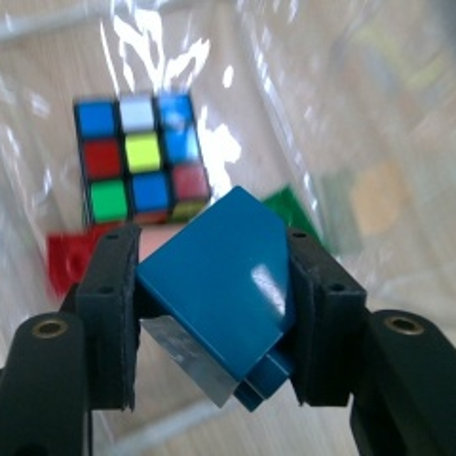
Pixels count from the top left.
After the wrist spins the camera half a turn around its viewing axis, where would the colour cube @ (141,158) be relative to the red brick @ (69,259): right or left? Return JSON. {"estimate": "left"}
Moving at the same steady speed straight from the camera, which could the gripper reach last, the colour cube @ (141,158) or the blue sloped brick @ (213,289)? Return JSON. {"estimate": "the colour cube"}
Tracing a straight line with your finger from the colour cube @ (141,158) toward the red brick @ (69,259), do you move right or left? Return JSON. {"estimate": "left"}
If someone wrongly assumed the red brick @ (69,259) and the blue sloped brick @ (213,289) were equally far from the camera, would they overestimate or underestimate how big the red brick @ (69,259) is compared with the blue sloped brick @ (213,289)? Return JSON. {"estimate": "underestimate"}
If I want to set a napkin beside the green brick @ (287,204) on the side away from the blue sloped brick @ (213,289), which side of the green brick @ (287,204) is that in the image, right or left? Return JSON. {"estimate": "right"}
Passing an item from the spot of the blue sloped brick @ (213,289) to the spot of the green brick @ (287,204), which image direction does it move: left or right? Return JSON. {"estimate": "right"}
